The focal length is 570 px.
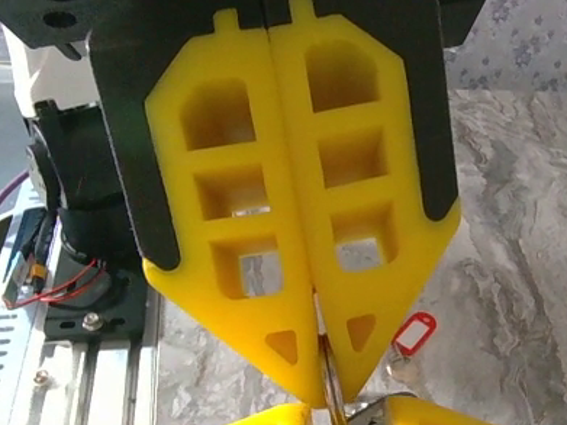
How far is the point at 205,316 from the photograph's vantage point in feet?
0.300

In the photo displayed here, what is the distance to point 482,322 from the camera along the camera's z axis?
46.3cm

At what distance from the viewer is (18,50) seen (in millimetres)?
382

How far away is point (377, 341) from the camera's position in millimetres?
92

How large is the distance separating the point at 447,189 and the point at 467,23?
6.2 cm

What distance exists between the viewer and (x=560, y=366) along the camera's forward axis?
435mm

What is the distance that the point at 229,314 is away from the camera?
91 mm

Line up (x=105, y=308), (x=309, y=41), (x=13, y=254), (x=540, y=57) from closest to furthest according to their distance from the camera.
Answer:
(x=309, y=41), (x=105, y=308), (x=13, y=254), (x=540, y=57)

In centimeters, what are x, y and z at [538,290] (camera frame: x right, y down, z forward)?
(23.1, 7.1, 49.0)

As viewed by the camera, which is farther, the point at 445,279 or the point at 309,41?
the point at 445,279

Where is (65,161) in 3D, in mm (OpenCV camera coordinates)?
(-143, -34, 393)

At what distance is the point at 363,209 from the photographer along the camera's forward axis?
0.089m

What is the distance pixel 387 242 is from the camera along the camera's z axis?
94 mm

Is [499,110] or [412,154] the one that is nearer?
[412,154]

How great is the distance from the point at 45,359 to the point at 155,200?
38.4cm

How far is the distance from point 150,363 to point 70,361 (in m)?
0.056

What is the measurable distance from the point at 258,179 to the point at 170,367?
0.360m

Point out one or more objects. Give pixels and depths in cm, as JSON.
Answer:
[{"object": "small red tag", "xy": [414, 334], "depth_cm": 44.8}, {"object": "flat silvery key", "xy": [335, 412], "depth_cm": 9.6}]
